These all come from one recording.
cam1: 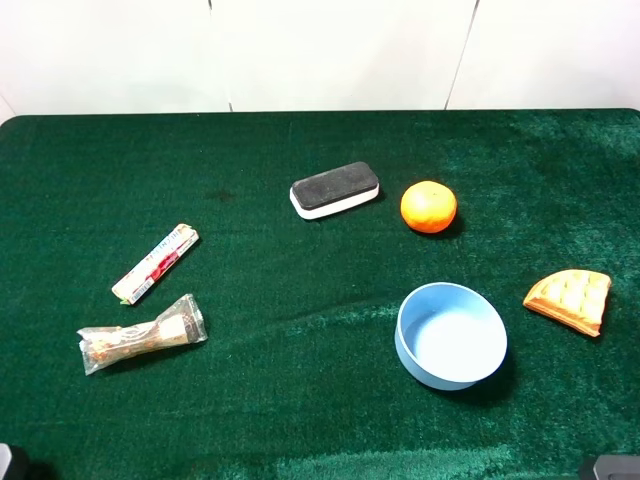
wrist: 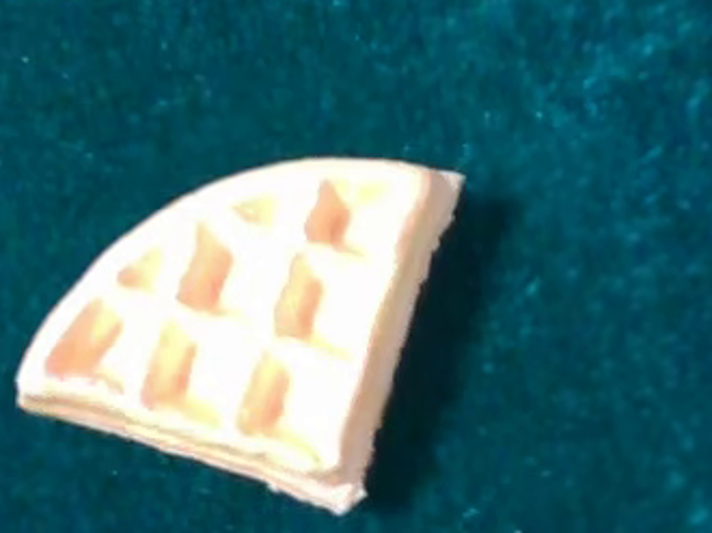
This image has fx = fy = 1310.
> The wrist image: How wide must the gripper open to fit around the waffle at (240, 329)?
7.1 cm
